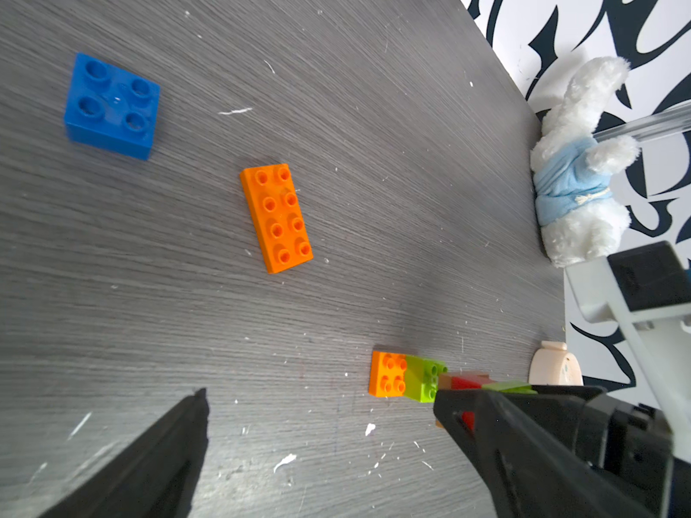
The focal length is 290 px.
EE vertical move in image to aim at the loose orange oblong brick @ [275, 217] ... up
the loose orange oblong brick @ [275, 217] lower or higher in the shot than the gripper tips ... higher
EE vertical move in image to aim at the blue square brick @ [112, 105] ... up
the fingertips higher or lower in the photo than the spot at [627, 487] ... higher
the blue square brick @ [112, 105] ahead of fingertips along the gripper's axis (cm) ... 8.1
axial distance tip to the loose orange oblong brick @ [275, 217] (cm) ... 11.4
